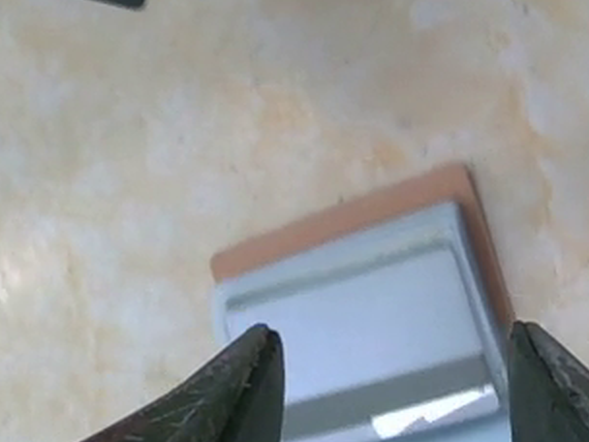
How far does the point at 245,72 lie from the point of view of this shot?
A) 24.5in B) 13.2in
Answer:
B
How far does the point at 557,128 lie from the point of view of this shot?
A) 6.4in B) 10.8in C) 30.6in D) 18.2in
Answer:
B
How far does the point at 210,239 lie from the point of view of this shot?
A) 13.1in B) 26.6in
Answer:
A
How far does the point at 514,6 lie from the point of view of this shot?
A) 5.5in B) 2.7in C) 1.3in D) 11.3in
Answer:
D
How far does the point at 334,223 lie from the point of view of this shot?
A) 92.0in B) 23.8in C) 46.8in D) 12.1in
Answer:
D
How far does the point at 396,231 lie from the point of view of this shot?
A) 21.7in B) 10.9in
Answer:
B
